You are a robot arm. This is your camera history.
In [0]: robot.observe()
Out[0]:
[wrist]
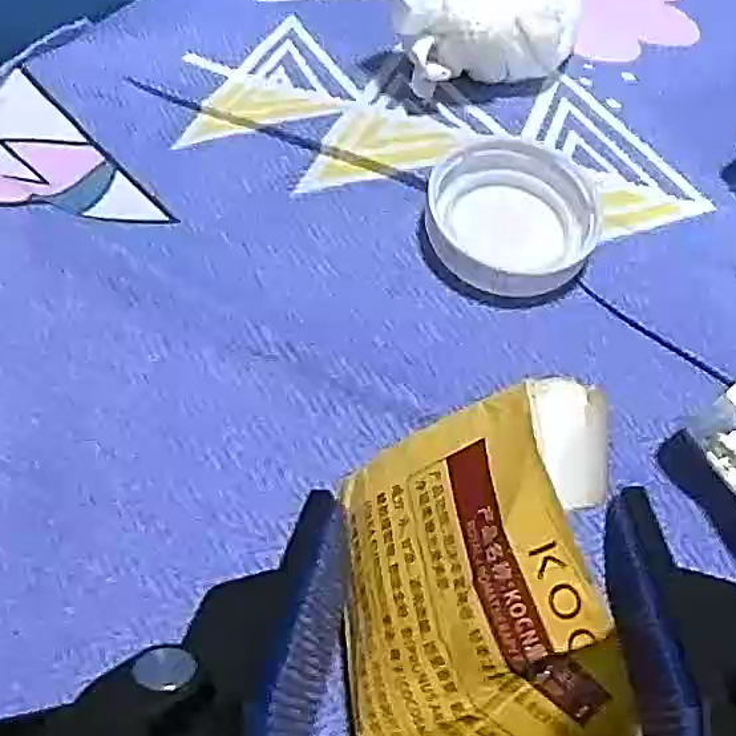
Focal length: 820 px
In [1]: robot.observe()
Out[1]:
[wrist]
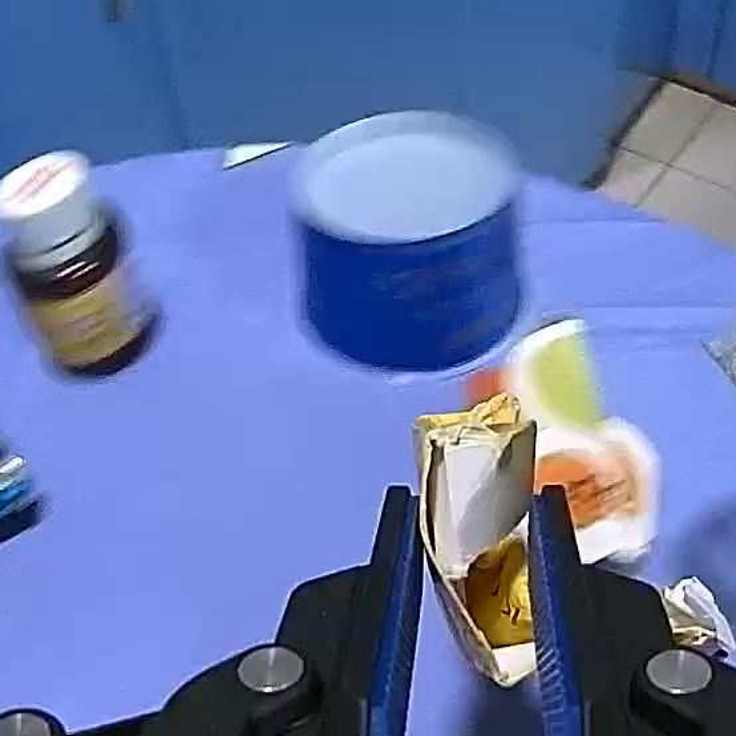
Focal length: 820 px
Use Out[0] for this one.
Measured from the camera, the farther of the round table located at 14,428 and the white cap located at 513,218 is the white cap.
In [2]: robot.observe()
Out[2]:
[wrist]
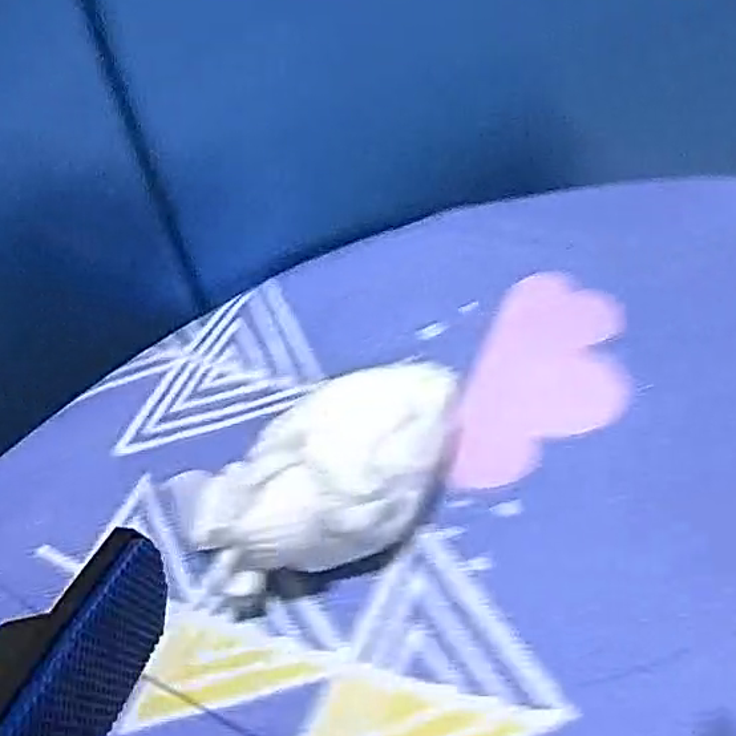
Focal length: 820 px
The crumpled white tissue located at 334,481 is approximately 1.8 in in width.
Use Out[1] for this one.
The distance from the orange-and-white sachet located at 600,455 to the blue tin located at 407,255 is 3.2 in.
